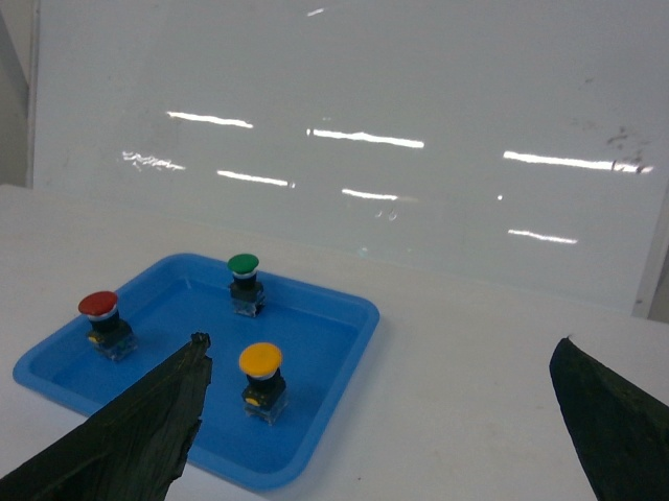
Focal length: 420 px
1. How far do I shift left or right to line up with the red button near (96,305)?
Around 26.5 cm left.
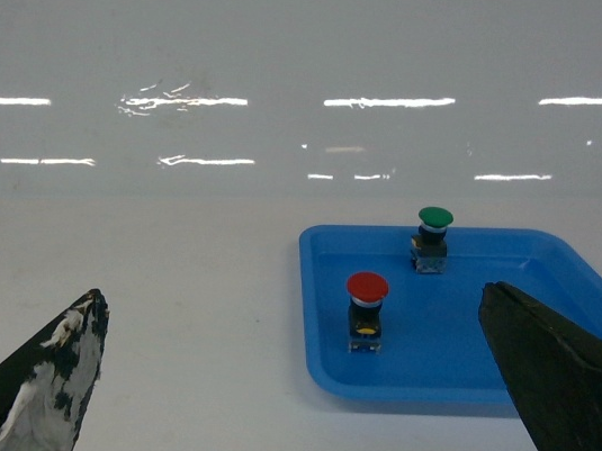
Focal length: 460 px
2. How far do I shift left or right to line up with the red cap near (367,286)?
Around 9.2 cm right.
